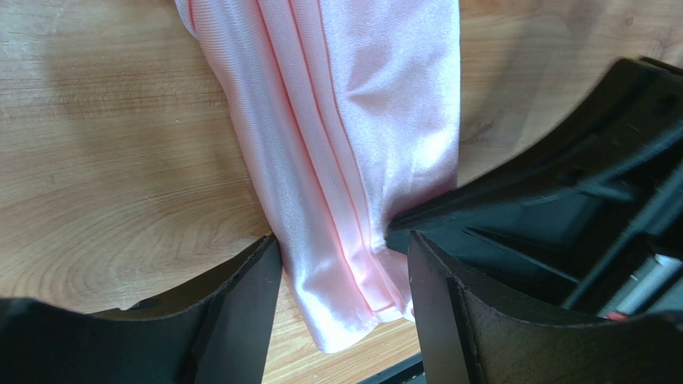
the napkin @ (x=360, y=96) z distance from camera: 0.127m
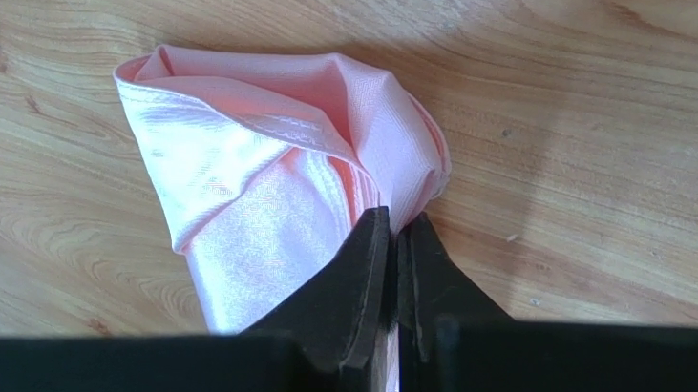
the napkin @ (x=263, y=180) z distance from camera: 0.205m
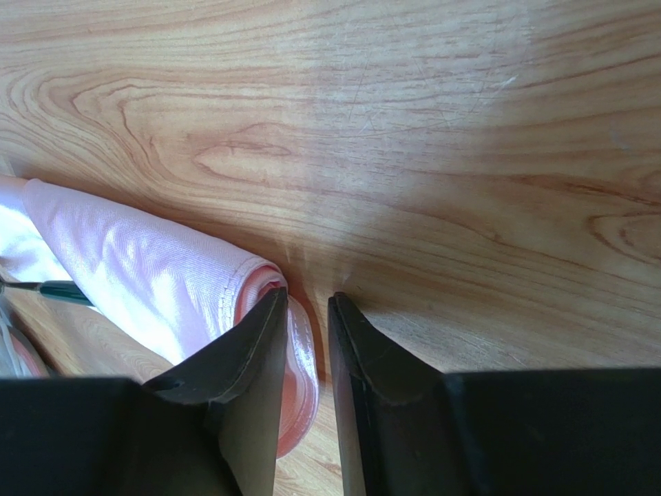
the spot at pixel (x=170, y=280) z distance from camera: 0.175m
